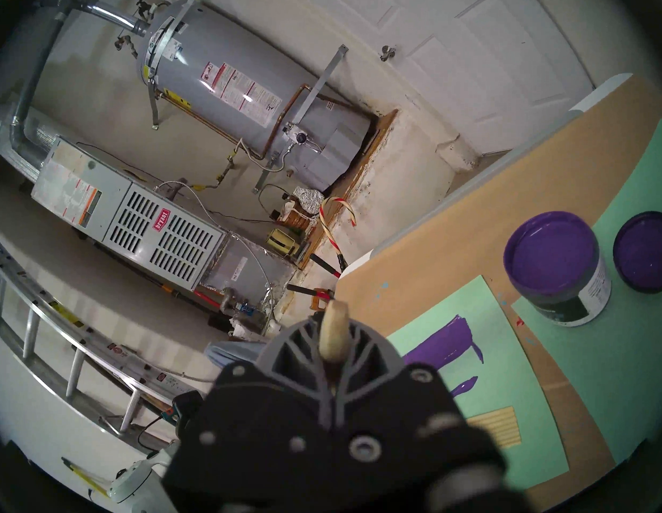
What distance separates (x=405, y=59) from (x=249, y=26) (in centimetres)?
102.8

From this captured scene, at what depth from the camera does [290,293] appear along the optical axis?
1483 mm

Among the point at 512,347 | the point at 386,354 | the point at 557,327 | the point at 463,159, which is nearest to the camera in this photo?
the point at 386,354

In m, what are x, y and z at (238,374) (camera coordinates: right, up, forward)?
(-0.028, -0.036, 0.077)

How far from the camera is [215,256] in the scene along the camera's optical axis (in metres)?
1.453

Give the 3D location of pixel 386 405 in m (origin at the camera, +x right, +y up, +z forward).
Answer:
(0.014, -0.039, 0.065)

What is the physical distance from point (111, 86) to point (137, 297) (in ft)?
5.202

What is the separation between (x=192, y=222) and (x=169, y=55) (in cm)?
96.4

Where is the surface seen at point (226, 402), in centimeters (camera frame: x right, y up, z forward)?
(-2.7, -3.9, 6.5)

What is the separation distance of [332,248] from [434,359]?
3.816 ft

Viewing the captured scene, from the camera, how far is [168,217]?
1.200 metres

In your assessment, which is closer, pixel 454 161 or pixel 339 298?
pixel 339 298

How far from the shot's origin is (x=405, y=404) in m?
0.065

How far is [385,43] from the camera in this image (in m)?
1.127

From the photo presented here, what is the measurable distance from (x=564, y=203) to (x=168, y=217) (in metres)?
1.424

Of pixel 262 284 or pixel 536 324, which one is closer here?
pixel 536 324

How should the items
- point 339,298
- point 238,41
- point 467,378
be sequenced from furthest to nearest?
point 238,41, point 339,298, point 467,378

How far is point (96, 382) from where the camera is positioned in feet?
3.901

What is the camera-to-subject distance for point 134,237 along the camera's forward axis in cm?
116.1

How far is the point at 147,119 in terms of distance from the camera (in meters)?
1.659

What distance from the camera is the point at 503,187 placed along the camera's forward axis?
0.332 metres

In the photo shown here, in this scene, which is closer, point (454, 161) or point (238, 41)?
point (238, 41)

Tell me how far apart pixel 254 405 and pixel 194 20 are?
6.201ft
